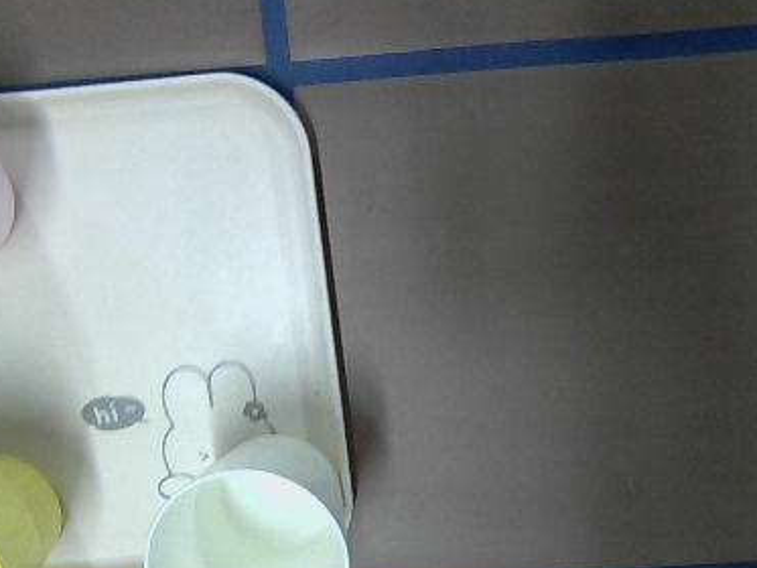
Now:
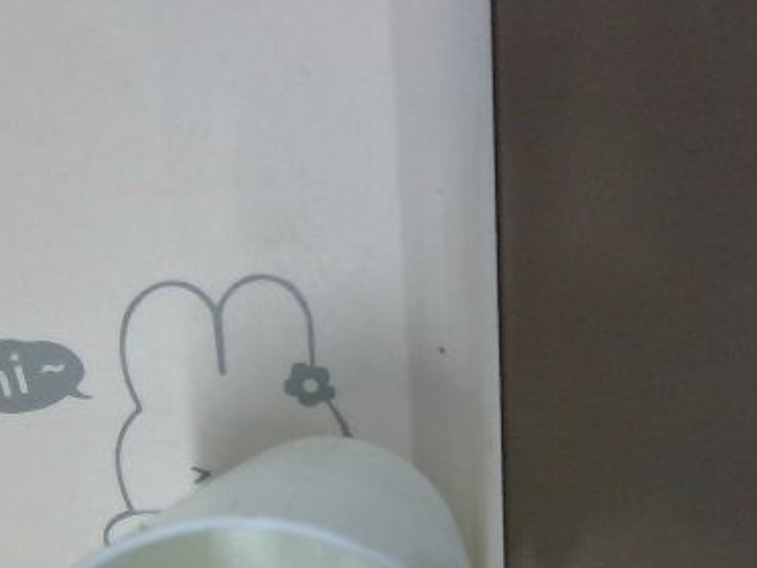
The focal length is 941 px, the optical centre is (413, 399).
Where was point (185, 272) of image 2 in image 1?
[191, 361]
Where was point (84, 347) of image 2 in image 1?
[144, 398]
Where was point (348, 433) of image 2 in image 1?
[274, 432]
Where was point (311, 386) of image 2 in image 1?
[255, 411]
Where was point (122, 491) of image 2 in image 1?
[166, 465]
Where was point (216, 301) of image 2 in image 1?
[207, 374]
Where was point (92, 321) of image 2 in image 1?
[148, 386]
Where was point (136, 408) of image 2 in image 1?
[171, 426]
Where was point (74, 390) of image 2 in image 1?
[140, 418]
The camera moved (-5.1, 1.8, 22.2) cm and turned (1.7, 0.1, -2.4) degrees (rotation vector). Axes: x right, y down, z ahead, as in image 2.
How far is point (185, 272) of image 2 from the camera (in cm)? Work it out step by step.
Same point in image 1: (191, 361)
Lens distortion: small
Corrected for the turn = (191, 361) rotated by (-1.7, -0.1, 2.4) degrees = (191, 380)
Parallax in y = 380 − 272 = 108 px
Pixels from centre = 380 − 399 = -19 px
Depth = (focal length × move down − pixels from centre × move ahead) / parallax = (941 × 1.8 − (-19) × 22.2) / 108 = (1693.8 − (-421.8)) / 108 = 2115.6 / 108 = 19.6 cm
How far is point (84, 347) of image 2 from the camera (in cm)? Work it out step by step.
Same point in image 1: (144, 398)
Lens distortion: small
Corrected for the turn = (144, 398) rotated by (-1.7, -0.1, 2.4) degrees = (142, 415)
Parallax in y = 415 − 347 = 68 px
Pixels from centre = 415 − 399 = 16 px
Depth = (focal length × move down − pixels from centre × move ahead) / parallax = (941 × 1.8 − 16 × 22.2) / 68 = (1693.8 − 355.2) / 68 = 1338.6 / 68 = 19.7 cm
